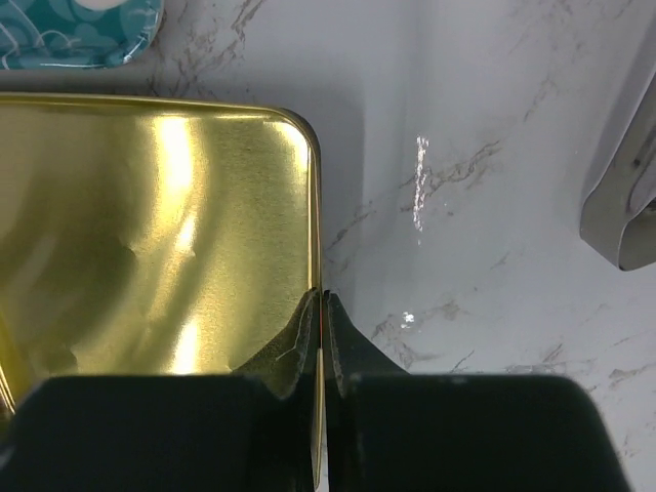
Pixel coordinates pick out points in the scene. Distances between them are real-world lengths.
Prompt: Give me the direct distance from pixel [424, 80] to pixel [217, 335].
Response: Approx. 132 mm.

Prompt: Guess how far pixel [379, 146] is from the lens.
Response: Approx. 142 mm.

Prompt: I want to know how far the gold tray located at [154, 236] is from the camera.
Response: Approx. 162 mm.

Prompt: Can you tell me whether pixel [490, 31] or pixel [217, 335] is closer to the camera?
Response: Pixel [490, 31].

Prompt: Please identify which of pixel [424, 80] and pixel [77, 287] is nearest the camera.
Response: Pixel [424, 80].

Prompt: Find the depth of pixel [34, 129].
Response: Approx. 149 mm.

